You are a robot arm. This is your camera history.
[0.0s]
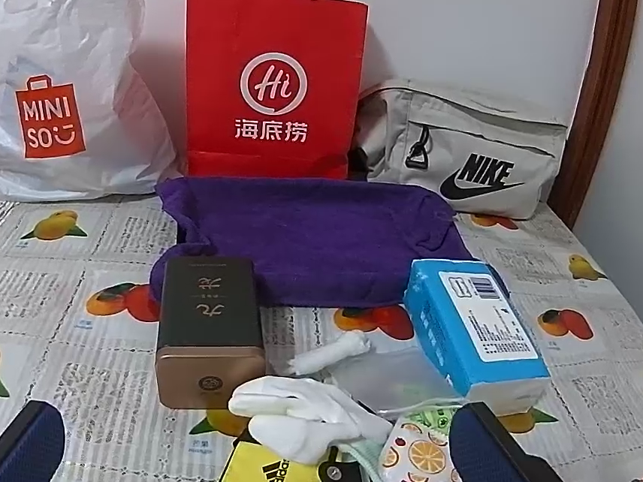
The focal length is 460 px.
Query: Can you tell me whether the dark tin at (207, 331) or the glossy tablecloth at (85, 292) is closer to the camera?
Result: The dark tin
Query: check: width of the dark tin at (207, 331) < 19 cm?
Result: Yes
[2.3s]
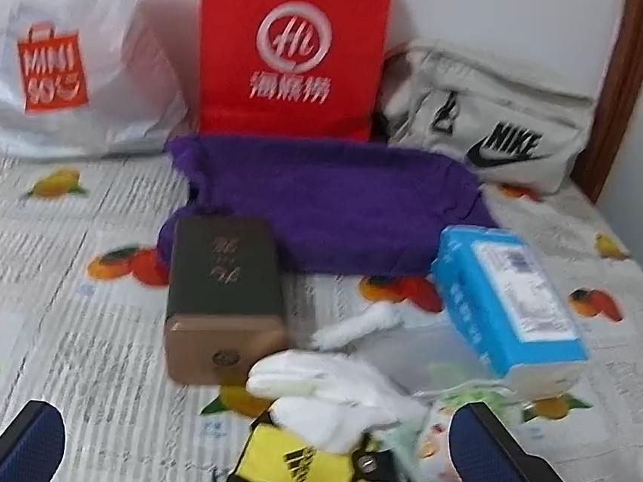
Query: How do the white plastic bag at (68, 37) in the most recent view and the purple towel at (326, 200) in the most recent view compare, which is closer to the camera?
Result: The white plastic bag
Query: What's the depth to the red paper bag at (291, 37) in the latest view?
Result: Around 50.2 cm
